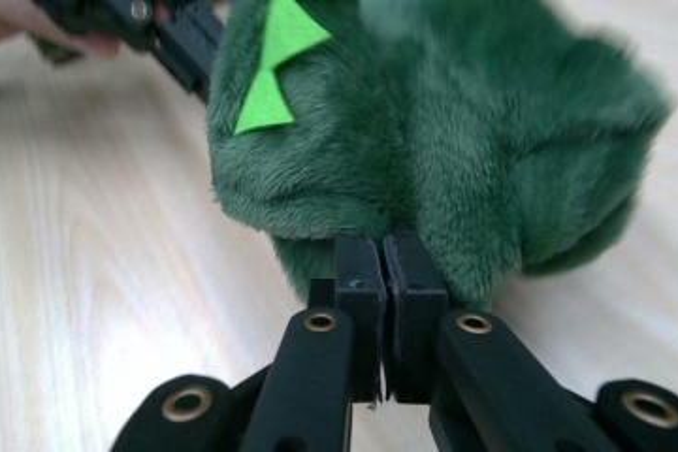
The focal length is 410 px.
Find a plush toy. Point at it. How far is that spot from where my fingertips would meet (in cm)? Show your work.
Where the fingertips would meet: pixel (365, 249), depth ≈ 11.2 cm
Plush toy: pixel (432, 115), depth ≈ 9.6 cm
Ahead = object depth − fingertip depth = 9.6 − 11.2 = -1.6 cm
Right of the fingertips ≈ 1.4 cm
Down from the fingertips ≈ -3.2 cm
Total distance = √(ahead² + right² + down²) = √((-1.6)² + 1.4² + (-3.2)²) = 3.8 cm
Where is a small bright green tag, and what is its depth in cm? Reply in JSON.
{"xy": [296, 32], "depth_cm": 9.3}
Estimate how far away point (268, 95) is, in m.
0.094
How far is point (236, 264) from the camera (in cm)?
17.2
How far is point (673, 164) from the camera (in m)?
0.173
